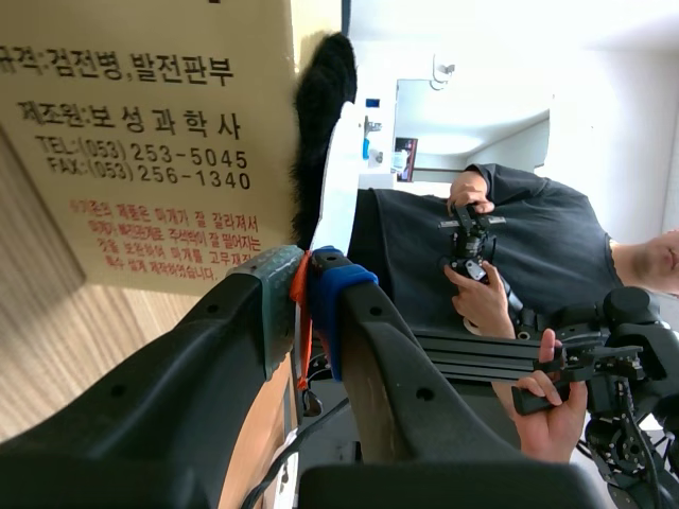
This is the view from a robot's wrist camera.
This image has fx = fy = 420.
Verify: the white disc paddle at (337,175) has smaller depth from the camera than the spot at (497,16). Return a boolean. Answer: True
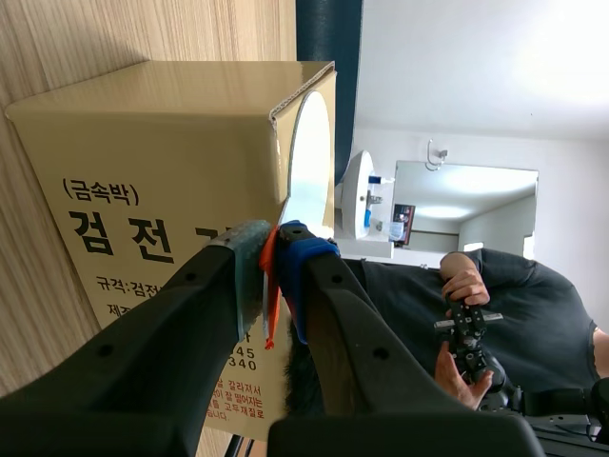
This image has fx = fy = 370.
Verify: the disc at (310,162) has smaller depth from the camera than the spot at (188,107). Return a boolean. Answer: False
